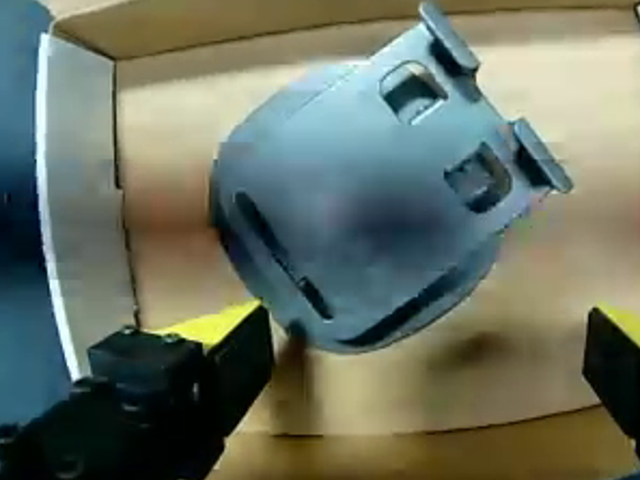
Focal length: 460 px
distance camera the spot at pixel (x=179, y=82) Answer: Roughly 13.9 cm
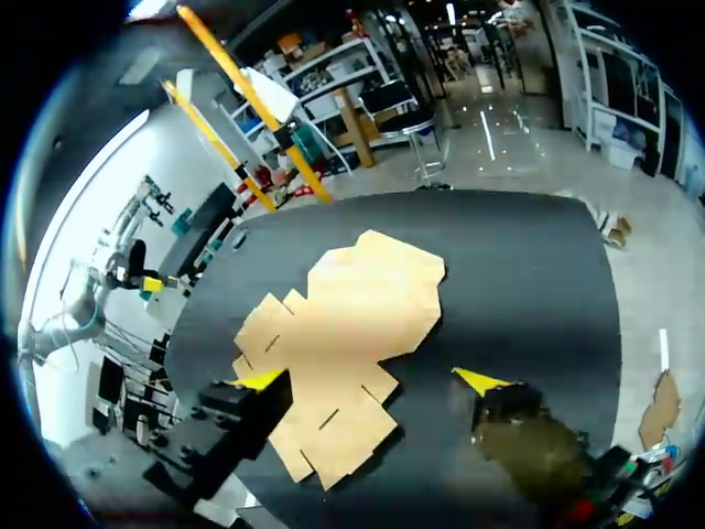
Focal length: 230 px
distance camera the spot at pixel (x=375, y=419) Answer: Roughly 25.8 cm
